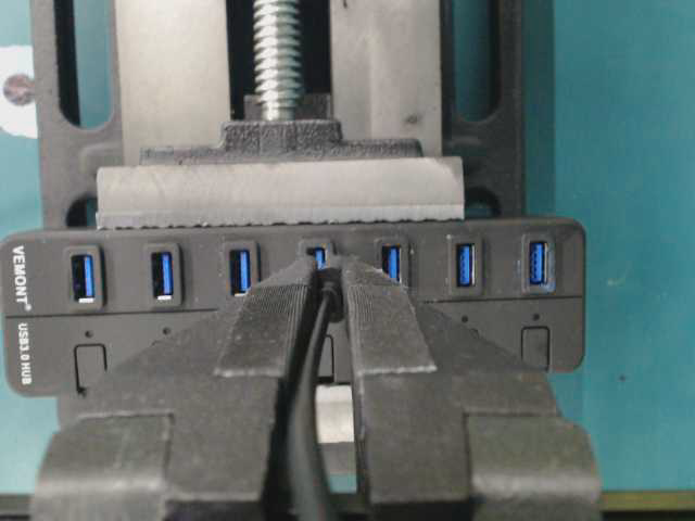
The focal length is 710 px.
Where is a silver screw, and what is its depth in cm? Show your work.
Location: (276, 16)
Edges: (256, 60), (300, 59)
Span in pixels = sqrt((300 - 256)^2 + (60 - 59)^2) = 44 px
True span: about 1.3 cm
Depth = focal length * true span / span in pixels = 710 * 1.3 / 44 = 21.0 cm
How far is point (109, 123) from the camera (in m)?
0.230
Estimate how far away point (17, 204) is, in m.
0.241
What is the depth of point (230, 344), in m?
0.119
